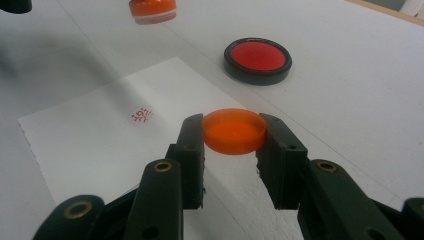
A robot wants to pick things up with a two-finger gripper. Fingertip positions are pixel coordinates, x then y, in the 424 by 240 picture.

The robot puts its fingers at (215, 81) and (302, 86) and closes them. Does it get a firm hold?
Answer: No

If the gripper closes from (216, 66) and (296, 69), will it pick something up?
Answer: Yes

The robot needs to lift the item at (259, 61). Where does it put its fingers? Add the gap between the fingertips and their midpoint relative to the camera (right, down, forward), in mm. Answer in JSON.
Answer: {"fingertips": [[214, 56], [300, 71]], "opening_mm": 90, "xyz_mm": [46, -58, 226]}

